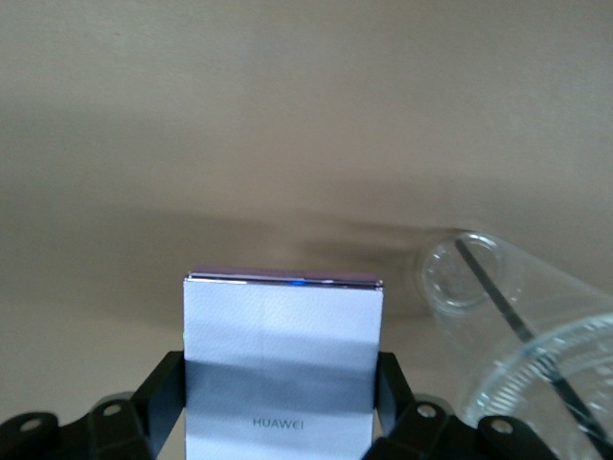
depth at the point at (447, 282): 26.3 cm
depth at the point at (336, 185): 24.6 cm
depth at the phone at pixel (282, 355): 13.7 cm
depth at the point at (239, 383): 13.9 cm
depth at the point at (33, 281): 27.8 cm
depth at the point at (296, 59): 22.4 cm
